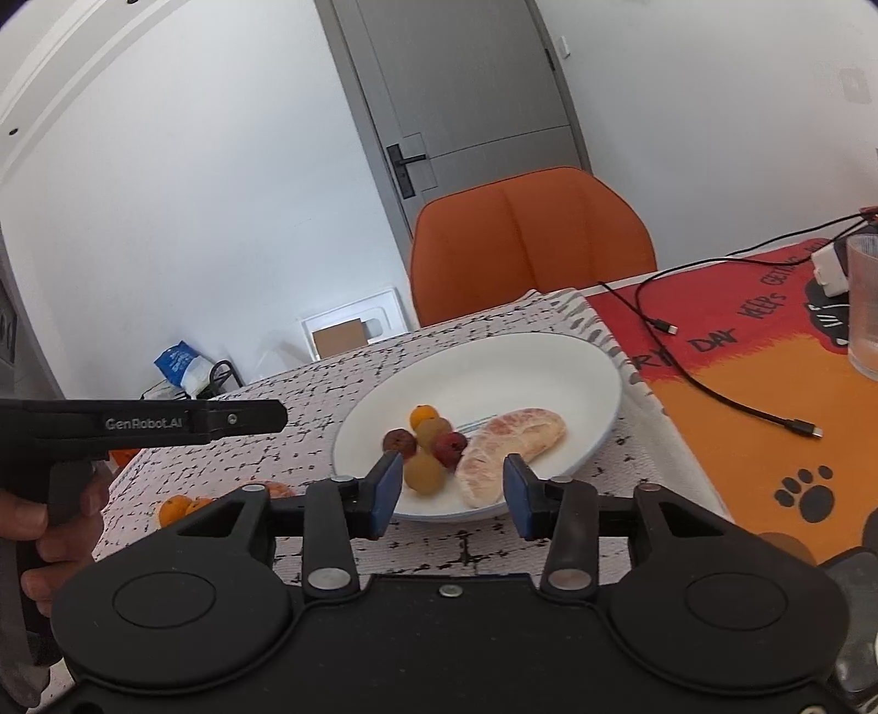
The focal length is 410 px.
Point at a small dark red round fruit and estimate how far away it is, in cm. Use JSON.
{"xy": [398, 440], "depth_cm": 29.1}
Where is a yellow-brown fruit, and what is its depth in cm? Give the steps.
Location: (425, 474)
Edge pixels: (411, 488), (437, 461)
Apparent size = sqrt((437 - 411)**2 + (488 - 461)**2) = 37 px
Physical size ~ 2.5 cm
Depth = focal length * physical size / apparent size = 410 * 2.5 / 37 = 27.7 cm
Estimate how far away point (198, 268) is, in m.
1.702
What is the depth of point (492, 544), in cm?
21.5
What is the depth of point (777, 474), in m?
0.179
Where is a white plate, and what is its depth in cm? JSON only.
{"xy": [480, 380], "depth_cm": 35.3}
